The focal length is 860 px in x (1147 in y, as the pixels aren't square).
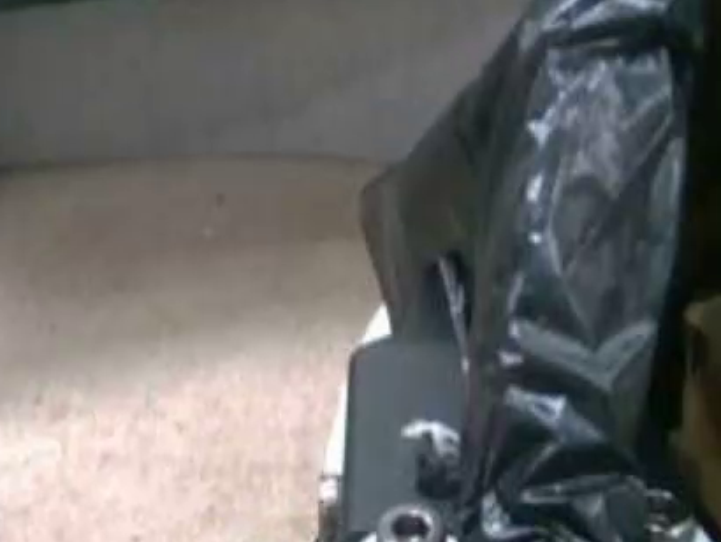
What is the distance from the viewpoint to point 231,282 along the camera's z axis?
2.235 feet

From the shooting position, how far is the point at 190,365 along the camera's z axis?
0.622m

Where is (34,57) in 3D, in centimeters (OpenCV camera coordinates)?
(-29.1, -14.1, 75.8)

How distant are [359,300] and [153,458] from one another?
0.593ft

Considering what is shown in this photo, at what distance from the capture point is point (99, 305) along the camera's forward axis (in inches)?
26.71

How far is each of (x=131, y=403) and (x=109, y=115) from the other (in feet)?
0.875

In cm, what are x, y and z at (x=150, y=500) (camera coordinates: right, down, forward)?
(-13.5, 11.2, 54.2)

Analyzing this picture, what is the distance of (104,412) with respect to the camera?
601 millimetres

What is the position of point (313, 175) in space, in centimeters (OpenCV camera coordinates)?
(-4.2, -6.2, 75.8)

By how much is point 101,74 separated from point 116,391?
0.841 ft

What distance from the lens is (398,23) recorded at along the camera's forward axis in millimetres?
695

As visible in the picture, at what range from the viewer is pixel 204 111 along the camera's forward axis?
778 mm

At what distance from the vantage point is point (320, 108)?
0.757 meters

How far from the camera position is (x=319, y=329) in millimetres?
634

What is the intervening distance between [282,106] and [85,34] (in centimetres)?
17.7

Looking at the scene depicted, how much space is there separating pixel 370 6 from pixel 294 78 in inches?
3.58

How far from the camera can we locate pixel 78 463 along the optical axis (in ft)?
1.872

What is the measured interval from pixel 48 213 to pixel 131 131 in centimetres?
9.4
